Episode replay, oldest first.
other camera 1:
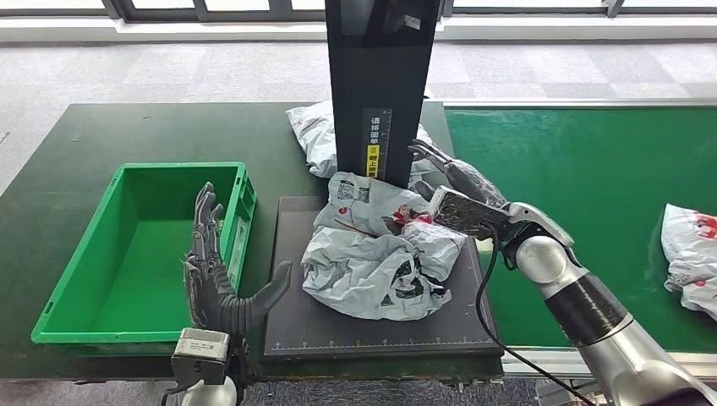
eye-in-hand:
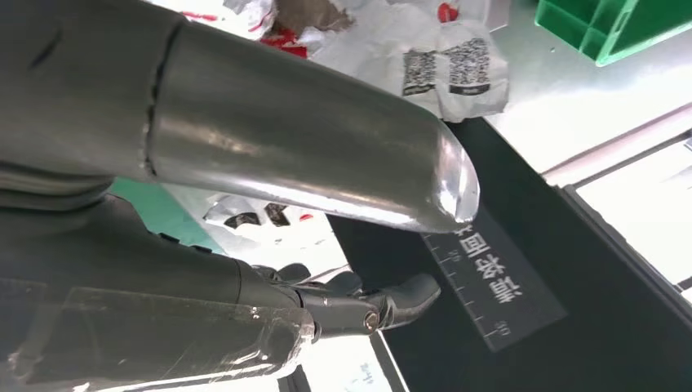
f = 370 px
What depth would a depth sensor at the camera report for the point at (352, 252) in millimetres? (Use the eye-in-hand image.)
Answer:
277 millimeters
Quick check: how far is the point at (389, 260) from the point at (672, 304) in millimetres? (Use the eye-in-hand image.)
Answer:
171 millimeters
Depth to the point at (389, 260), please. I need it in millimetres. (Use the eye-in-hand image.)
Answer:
266 millimeters
